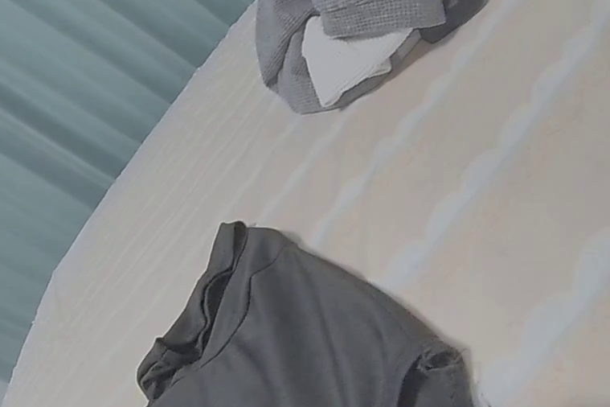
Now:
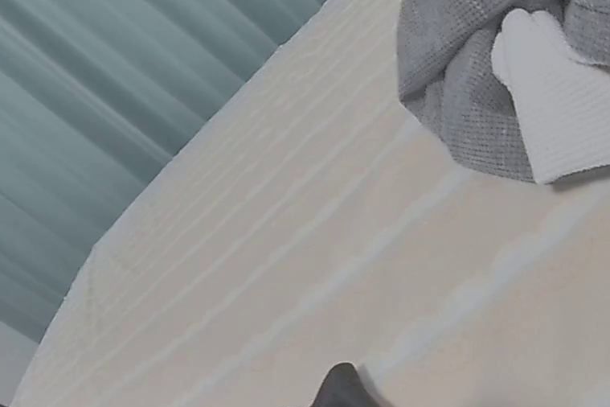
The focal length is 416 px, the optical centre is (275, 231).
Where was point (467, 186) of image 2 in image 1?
[301, 124]
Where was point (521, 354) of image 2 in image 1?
[317, 187]
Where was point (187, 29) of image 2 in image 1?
[116, 63]
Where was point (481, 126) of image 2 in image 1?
[298, 87]
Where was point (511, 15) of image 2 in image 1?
[309, 21]
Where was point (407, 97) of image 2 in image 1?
[269, 82]
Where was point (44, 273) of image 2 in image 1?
[7, 311]
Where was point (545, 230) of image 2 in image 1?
[332, 131]
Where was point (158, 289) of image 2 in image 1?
[120, 263]
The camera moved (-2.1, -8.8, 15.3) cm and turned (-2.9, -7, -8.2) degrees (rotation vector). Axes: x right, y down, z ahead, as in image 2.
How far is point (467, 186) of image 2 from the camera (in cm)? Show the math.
In image 1: (301, 124)
Lens distortion: too large to triangulate
Depth ≈ 22.1 cm
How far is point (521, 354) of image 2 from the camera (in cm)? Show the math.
In image 1: (317, 187)
Lens distortion: too large to triangulate
Depth ≈ 14.3 cm
